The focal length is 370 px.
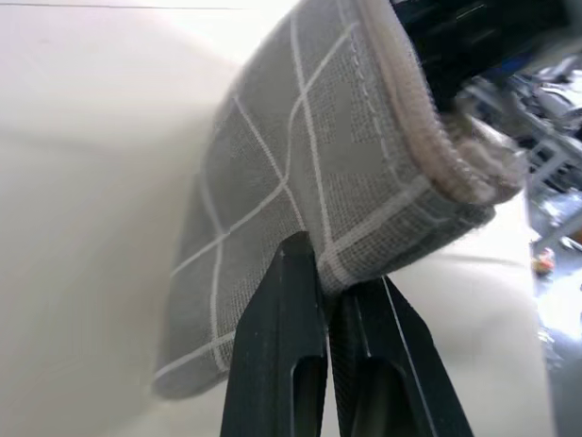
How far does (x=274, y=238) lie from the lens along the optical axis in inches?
4.31

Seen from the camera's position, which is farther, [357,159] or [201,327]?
[201,327]

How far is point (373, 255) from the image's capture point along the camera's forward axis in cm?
6.5

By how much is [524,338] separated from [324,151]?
0.261m

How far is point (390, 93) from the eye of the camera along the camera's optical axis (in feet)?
0.220

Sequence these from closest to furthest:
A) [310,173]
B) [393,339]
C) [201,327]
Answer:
[393,339]
[310,173]
[201,327]

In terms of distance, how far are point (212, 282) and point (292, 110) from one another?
64mm

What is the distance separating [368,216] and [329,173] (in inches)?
0.65

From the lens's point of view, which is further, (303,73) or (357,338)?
(303,73)

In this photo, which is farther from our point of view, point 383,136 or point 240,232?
point 240,232

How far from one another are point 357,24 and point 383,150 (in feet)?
0.115

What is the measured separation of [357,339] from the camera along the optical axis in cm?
6.1

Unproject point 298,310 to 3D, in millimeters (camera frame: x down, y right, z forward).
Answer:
(16, 1, 63)

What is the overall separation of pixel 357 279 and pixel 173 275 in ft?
0.350

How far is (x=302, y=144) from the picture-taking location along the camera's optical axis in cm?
9.6

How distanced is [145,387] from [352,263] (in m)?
0.094

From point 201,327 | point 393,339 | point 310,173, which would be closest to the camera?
point 393,339

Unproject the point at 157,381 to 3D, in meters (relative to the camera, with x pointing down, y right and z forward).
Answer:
(0.054, -0.045, 0.123)

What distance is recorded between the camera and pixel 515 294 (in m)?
0.293

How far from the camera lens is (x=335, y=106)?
0.269ft

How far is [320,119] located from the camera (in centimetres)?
8.7

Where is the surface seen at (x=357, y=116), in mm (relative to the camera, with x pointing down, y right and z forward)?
(-20, 13, 73)

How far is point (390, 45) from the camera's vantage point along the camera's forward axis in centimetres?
7.1
